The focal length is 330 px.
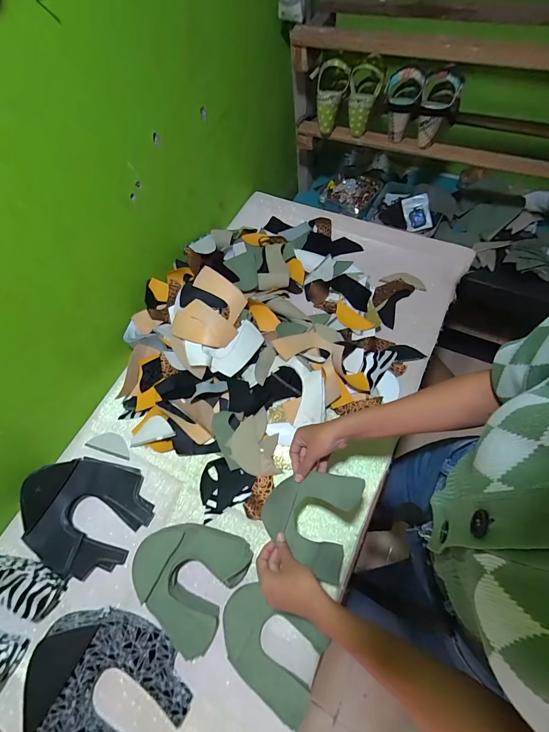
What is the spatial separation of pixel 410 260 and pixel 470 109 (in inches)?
15.86

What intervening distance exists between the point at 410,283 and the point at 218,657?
31.78 inches

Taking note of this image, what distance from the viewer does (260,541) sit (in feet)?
1.882

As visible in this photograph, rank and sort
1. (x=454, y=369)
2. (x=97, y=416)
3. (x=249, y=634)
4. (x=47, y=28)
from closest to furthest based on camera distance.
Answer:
(x=47, y=28) → (x=249, y=634) → (x=97, y=416) → (x=454, y=369)

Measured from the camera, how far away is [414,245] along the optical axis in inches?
31.53

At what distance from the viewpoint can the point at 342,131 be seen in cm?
82.4

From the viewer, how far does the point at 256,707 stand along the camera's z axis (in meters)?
0.483

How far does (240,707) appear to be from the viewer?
1.591ft

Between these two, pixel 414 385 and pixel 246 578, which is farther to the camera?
pixel 414 385

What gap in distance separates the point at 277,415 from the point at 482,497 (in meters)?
0.414

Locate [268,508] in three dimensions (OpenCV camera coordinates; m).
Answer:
(-0.010, 0.225, 0.515)

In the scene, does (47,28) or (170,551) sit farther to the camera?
(170,551)

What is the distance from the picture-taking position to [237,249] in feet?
2.782

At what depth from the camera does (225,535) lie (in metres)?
0.571

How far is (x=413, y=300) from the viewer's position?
0.751 m

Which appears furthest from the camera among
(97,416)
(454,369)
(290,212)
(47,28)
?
(454,369)

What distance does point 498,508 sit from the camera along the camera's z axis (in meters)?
0.246

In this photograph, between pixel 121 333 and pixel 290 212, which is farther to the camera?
pixel 290 212

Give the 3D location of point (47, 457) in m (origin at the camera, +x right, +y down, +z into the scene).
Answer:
(-0.442, 0.179, 0.636)

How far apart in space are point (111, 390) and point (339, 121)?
2.852 feet

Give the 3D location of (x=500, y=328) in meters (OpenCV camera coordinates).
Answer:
(0.793, -0.131, 1.149)

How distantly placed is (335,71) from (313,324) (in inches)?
22.27

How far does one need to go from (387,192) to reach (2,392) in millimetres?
1068
